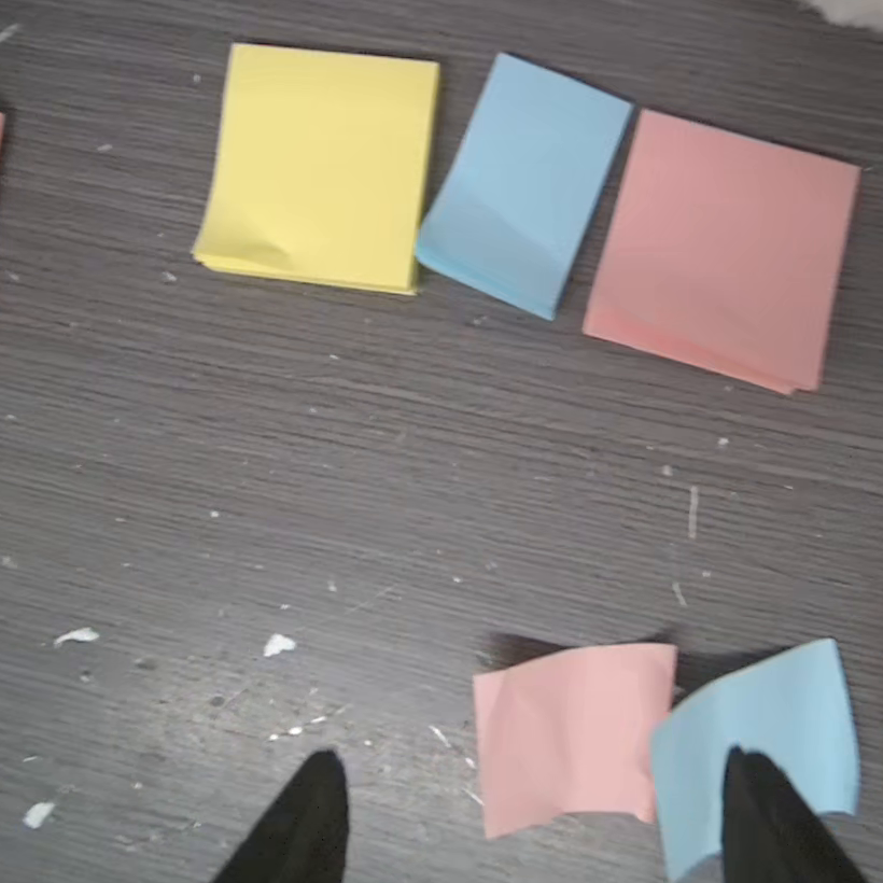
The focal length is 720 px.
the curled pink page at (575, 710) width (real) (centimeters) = 6.0
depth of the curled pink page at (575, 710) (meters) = 0.247
